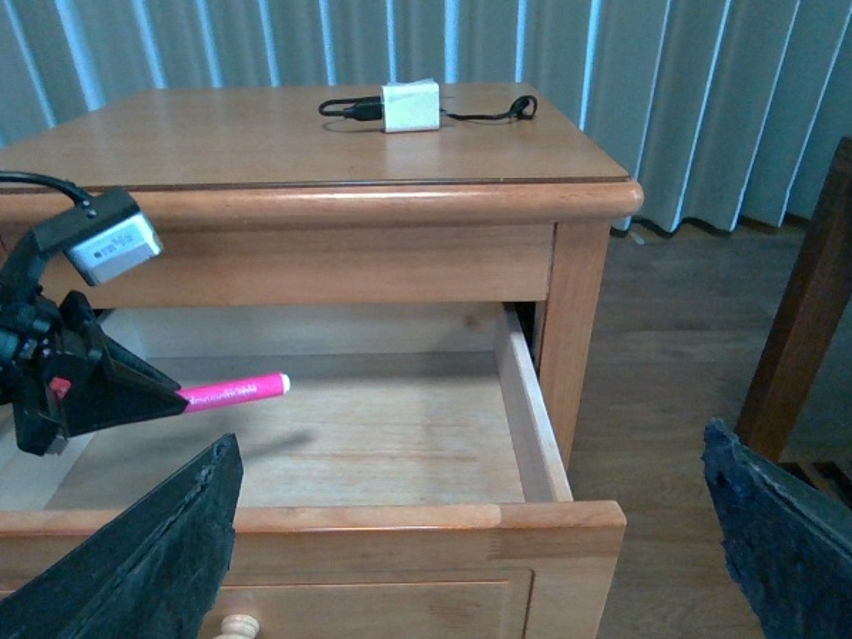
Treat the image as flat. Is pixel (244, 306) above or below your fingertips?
above
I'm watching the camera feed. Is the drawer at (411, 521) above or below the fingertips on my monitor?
below
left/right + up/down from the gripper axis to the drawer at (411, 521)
left by 0.011 meters / down by 0.133 meters
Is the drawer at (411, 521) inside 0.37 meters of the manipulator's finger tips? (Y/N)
Y
